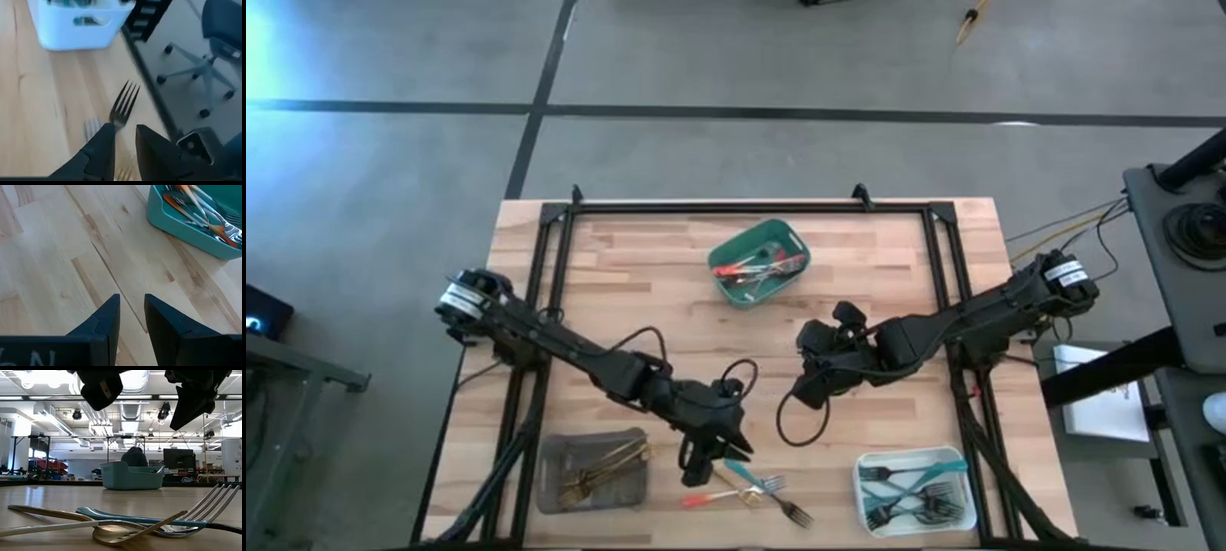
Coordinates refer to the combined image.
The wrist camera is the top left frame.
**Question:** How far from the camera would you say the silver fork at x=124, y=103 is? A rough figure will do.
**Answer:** about 31 centimeters

